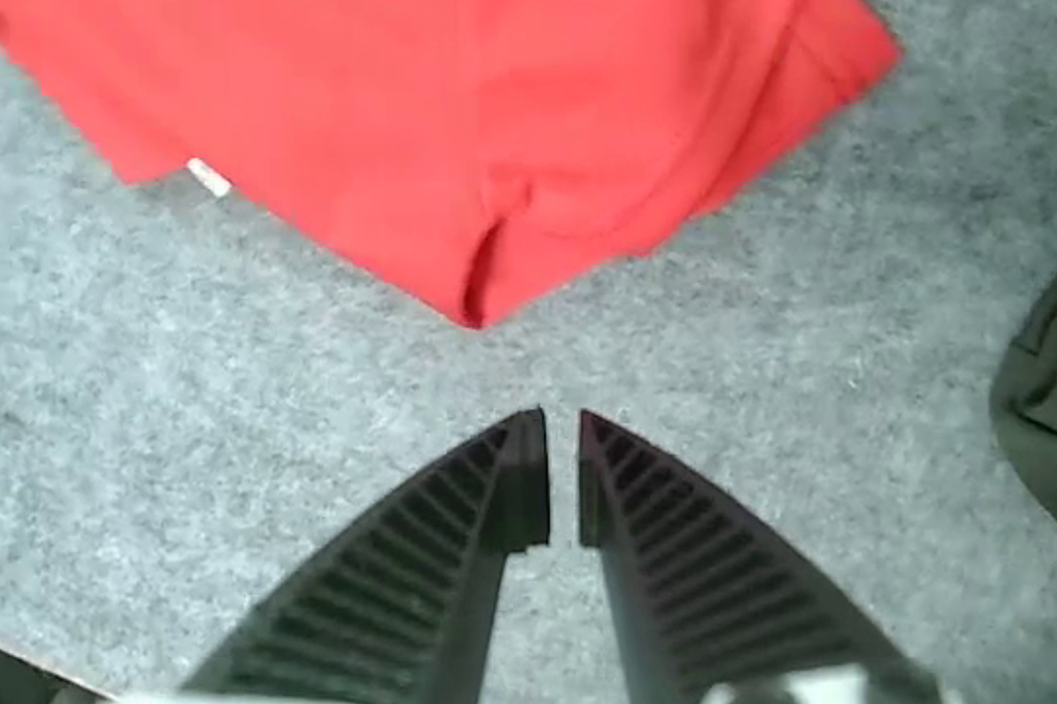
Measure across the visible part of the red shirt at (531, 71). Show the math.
Actual span ≈ 24.1 cm
Edges: (28, 71), (886, 71)
Span in pixels = 886 − 28 = 858 px
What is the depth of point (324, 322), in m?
0.264
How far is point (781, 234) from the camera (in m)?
0.243
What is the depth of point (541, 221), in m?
0.222
